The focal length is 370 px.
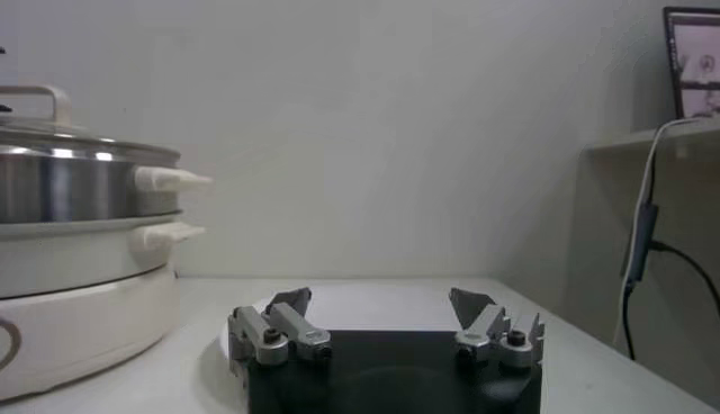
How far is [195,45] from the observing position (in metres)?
0.709

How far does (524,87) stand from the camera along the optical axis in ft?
2.533

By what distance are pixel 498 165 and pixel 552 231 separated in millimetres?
191

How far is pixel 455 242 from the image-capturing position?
2.586 ft

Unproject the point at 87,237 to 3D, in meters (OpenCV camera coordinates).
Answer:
(-0.248, 0.026, 0.327)

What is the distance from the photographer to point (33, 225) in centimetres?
29.3

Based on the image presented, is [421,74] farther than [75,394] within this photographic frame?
Yes

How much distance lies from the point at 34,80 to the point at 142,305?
23.84 inches

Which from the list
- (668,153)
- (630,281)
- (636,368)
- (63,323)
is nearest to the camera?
(63,323)

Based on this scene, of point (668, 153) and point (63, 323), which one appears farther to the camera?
point (668, 153)

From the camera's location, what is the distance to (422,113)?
758 millimetres

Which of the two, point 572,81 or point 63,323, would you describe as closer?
point 63,323

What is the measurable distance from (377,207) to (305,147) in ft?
0.624

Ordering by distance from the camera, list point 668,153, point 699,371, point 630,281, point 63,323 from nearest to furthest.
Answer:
point 63,323 → point 630,281 → point 668,153 → point 699,371

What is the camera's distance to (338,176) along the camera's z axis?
2.472 feet

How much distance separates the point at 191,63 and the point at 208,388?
616 millimetres

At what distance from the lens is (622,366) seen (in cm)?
38.9

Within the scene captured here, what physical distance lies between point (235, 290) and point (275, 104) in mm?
366

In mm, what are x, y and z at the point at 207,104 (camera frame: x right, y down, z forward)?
(-307, -205, 719)

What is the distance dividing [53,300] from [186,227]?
0.139 m

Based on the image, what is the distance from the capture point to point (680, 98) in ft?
2.437

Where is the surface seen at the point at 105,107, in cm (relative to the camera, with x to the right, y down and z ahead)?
(-49.9, -19.5, 70.4)

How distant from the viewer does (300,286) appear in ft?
2.289
